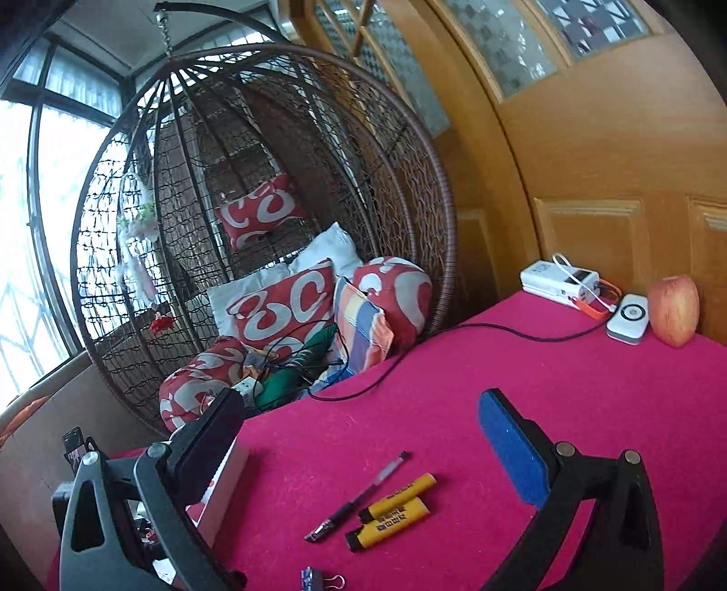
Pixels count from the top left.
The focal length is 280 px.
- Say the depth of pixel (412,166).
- Close to 23 in.
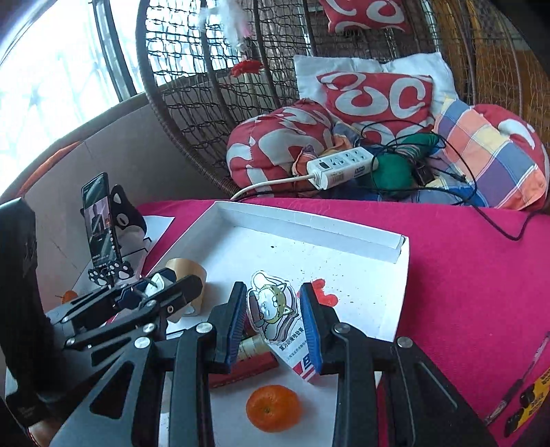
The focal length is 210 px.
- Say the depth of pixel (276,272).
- Close to 9 in.
